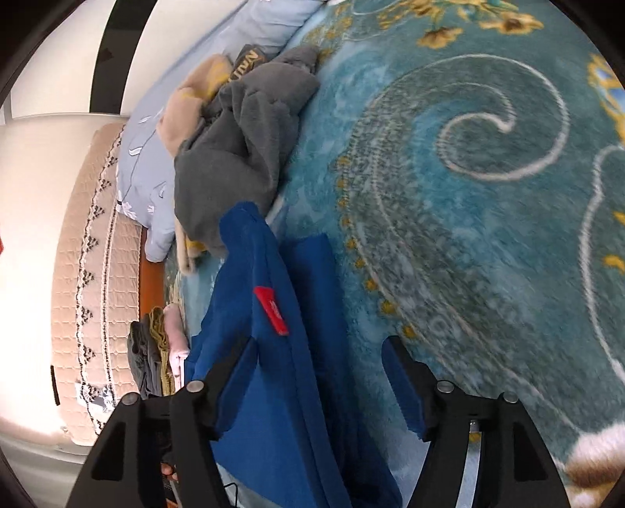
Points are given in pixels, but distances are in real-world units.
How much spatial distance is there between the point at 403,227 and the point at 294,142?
0.135m

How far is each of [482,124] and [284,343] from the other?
0.491 ft

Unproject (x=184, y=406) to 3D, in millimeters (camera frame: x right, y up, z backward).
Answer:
(-44, -44, -62)

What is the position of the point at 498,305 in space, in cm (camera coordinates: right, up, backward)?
(7.3, -1.2, -7.6)

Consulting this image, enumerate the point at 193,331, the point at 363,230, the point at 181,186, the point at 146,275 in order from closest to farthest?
the point at 363,230
the point at 181,186
the point at 193,331
the point at 146,275

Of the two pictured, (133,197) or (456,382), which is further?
(133,197)

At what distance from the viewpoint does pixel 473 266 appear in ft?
0.283

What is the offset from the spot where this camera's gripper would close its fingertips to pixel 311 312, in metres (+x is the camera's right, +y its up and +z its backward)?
(-0.004, 0.014, -0.014)

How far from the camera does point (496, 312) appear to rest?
0.252 ft

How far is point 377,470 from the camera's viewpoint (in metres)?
0.103

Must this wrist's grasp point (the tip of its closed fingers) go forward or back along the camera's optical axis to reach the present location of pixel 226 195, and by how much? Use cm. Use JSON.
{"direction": "forward", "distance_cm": 9.0}

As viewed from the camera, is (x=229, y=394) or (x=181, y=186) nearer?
(x=229, y=394)

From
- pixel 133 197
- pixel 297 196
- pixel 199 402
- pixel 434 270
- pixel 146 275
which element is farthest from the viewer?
pixel 146 275

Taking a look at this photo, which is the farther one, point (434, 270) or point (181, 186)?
point (181, 186)

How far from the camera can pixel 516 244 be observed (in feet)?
0.232

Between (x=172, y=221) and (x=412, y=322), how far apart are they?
68.3 centimetres

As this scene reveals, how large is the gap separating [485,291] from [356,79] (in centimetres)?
17.1

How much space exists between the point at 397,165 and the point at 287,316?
0.103m

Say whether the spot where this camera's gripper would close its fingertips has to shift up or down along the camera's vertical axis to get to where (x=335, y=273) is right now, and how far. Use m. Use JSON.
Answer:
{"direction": "up", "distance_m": 0.038}

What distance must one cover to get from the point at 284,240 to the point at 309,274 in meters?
0.061

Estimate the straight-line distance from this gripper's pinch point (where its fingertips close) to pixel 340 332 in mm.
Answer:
16

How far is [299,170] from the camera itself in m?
0.186

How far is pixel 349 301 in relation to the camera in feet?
0.458

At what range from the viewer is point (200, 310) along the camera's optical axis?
429 millimetres

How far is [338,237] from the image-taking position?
0.149 m

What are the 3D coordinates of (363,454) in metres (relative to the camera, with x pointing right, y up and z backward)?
(0.027, -0.106, -0.111)

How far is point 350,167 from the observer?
143mm
